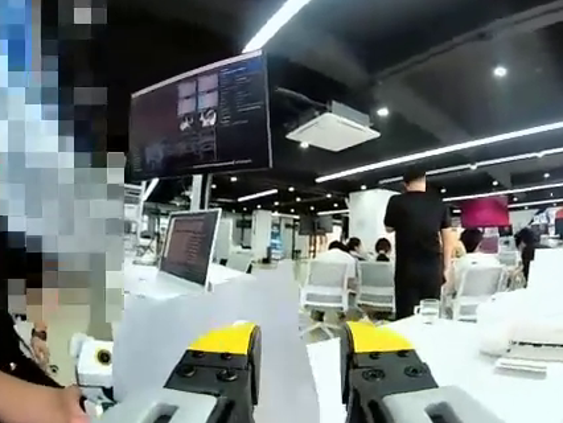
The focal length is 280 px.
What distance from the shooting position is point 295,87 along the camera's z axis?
10.139ft

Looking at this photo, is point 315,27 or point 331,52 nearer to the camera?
point 315,27

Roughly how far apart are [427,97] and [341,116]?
115.1 cm

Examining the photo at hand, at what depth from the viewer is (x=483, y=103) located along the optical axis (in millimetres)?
2684

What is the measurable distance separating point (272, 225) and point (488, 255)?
3.68 m

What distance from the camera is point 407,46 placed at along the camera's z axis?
84.97 inches

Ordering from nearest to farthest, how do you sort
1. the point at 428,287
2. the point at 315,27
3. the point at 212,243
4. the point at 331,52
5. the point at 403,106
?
the point at 212,243 → the point at 428,287 → the point at 315,27 → the point at 331,52 → the point at 403,106

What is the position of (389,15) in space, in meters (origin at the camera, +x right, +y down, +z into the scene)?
(0.904, -1.692, 1.827)

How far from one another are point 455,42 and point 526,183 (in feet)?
14.55

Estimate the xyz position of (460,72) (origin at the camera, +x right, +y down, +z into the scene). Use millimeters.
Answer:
(1932, -1513, 2287)

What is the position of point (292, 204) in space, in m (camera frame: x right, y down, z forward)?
(0.206, -0.133, 5.127)

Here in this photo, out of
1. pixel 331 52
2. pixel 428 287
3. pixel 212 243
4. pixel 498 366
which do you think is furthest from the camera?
pixel 331 52

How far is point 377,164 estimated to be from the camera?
15.317ft

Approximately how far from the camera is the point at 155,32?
2.17 meters

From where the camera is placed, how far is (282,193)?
5.15 meters

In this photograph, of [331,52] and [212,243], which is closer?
[212,243]

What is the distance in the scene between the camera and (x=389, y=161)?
4517 mm

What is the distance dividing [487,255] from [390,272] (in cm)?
104.8

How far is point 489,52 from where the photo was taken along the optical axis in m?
1.86

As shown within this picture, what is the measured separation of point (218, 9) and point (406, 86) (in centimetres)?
221.4

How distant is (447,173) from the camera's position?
4.84 m

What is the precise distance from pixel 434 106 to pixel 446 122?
0.47 metres

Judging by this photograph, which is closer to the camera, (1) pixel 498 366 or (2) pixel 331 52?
(1) pixel 498 366
